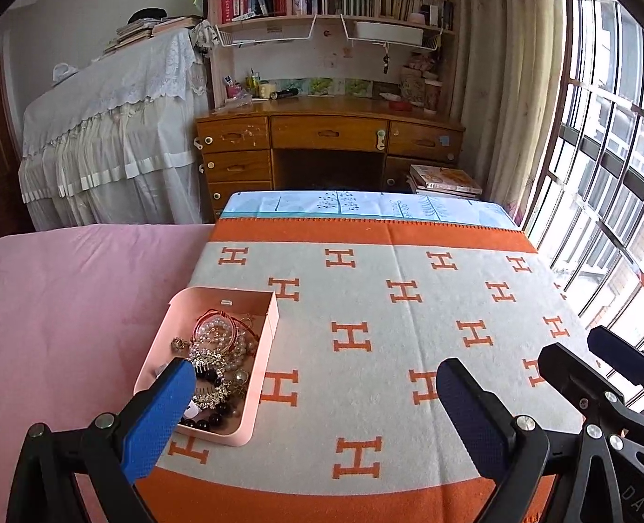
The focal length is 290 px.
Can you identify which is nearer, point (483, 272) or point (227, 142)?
point (483, 272)

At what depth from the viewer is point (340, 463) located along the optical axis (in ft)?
0.744

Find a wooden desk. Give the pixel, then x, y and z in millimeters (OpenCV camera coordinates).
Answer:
(328,146), at (32, -491, 1156)

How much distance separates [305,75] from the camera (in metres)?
1.383

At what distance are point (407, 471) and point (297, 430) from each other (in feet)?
0.397

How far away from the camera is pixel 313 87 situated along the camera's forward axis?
1.432 meters

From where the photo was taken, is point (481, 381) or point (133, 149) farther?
point (133, 149)

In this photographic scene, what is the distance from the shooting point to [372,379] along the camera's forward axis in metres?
0.299

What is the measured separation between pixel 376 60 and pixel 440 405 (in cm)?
165.8

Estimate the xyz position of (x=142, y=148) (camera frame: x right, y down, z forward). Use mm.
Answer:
(-821, -536, 1059)

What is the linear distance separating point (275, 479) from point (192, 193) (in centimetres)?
137.1

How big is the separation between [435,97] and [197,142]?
114.1 cm

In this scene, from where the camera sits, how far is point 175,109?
106.9 cm

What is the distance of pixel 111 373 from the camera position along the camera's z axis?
1.319ft

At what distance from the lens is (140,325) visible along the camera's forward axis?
493 millimetres

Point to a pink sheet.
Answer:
(59, 300)

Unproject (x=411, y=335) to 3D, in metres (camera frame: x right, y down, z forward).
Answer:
(0.114, 0.093, 0.343)

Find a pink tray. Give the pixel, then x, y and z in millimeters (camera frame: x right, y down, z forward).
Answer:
(263,353), at (-63, 100, 296)

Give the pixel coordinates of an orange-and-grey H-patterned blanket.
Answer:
(384, 337)

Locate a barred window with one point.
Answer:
(617,174)

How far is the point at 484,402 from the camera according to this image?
0.073 meters
